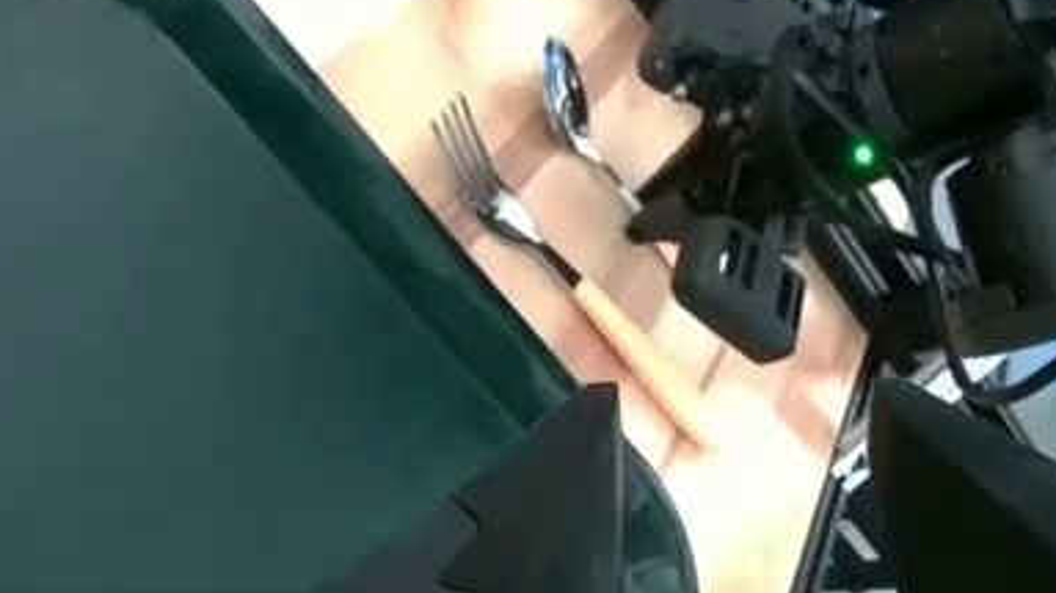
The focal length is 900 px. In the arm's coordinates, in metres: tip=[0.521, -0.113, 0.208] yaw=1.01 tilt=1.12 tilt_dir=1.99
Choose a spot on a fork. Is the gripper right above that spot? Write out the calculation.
Fork: pixel (497, 205)
Going straight down, the gripper lands at: (107, 587)
Error right in the image: about 0.103 m
Error up in the image: about 0.161 m
Image right, in the arm's axes = (cos(yaw), sin(yaw)) = (cos(1.01), sin(1.01)) = (0.532, 0.847)
Image up, in the arm's axes = (-sin(yaw), cos(yaw)) = (-0.847, 0.532)
Move = error right * image right + error up * image up = 0.103 * (0.532, 0.847) + 0.161 * (-0.847, 0.532) = (-0.082, 0.173) m
New position = tip + move = (0.521, -0.113) + (-0.082, 0.173) = (0.439, 0.060) m
Distance to move = sqrt((-0.082)^2 + 0.173^2) = 0.191 m
Lined up (within 0.02 m)? 0.191 >= 0.02, so no
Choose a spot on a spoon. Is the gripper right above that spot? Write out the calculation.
Spoon: pixel (563, 92)
Going straight down, the gripper lands at: (107, 587)
Error right in the image: about 0.131 m
Error up in the image: about 0.235 m
Image right, in the arm's axes = (cos(yaw), sin(yaw)) = (cos(1.01), sin(1.01)) = (0.532, 0.847)
Image up, in the arm's axes = (-sin(yaw), cos(yaw)) = (-0.847, 0.532)
Move = error right * image right + error up * image up = 0.131 * (0.532, 0.847) + 0.235 * (-0.847, 0.532) = (-0.129, 0.236) m
New position = tip + move = (0.521, -0.113) + (-0.129, 0.236) = (0.392, 0.123) m
Distance to move = sqrt((-0.129)^2 + 0.236^2) = 0.269 m
Lined up (within 0.02 m)? 0.269 >= 0.02, so no
